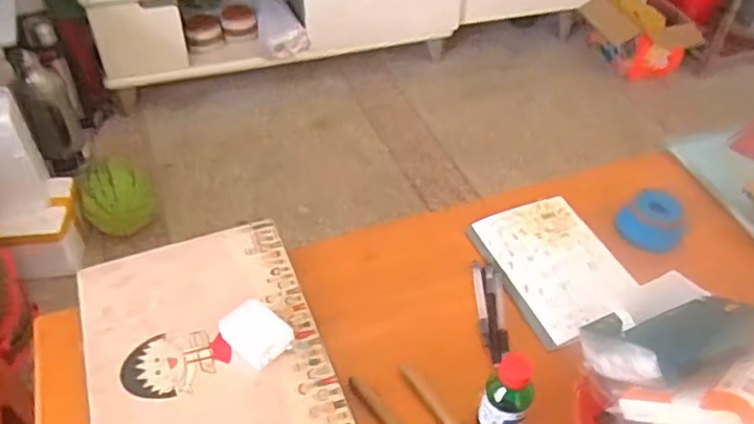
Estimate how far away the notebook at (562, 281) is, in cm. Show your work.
Edge pixels: (482, 218), (573, 340)
Actual span ≈ 18.2 cm
Span in pixels = √((573 − 482)² + (340 − 218)²) = 152 px
Focal length ≈ 630 px
Depth = focal length × actual span ÷ span in pixels = 630 × 18.2 ÷ 152 = 75.4 cm
